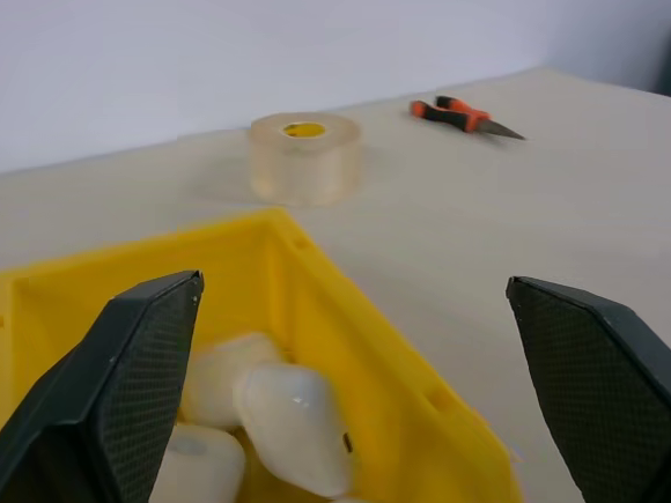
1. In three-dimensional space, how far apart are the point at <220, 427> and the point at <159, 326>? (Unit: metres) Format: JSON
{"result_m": 0.138}
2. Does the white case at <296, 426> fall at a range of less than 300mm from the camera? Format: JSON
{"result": true}
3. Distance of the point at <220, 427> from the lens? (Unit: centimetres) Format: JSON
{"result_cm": 19.5}
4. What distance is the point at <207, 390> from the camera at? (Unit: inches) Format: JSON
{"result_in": 7.8}
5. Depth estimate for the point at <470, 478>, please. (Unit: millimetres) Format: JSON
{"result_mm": 114}
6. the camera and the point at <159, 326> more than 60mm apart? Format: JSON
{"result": true}
